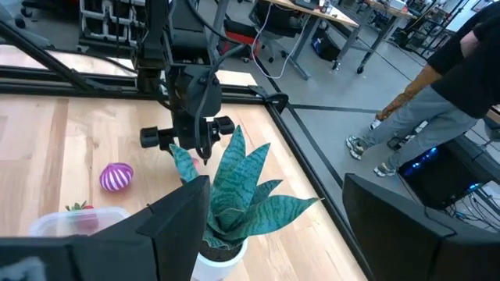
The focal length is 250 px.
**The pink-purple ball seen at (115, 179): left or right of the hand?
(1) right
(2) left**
(2) left

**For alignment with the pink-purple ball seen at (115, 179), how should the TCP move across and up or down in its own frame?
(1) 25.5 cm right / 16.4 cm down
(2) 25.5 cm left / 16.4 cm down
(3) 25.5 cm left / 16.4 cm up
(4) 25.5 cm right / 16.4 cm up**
(2) 25.5 cm left / 16.4 cm down

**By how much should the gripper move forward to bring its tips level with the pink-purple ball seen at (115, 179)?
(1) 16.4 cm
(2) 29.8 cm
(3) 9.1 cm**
(2) 29.8 cm

